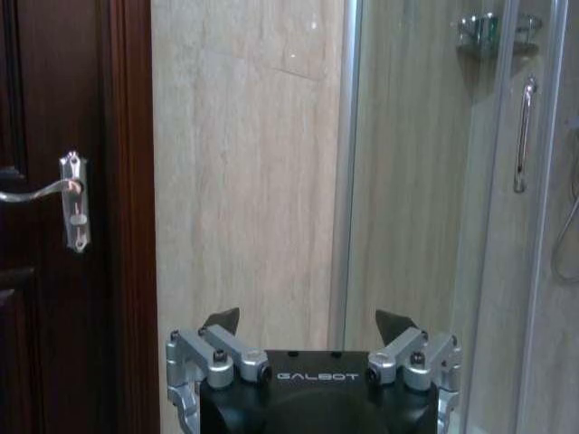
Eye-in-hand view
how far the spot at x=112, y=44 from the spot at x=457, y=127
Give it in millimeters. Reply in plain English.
It's about 664 mm.
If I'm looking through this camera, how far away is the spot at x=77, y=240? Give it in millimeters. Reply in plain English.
About 569 mm.
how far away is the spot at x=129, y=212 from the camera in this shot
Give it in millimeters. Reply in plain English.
About 533 mm.
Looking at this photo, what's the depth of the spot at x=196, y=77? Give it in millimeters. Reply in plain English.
It's 594 mm away.
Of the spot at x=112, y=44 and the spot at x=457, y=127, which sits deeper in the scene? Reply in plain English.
The spot at x=457, y=127 is further away.
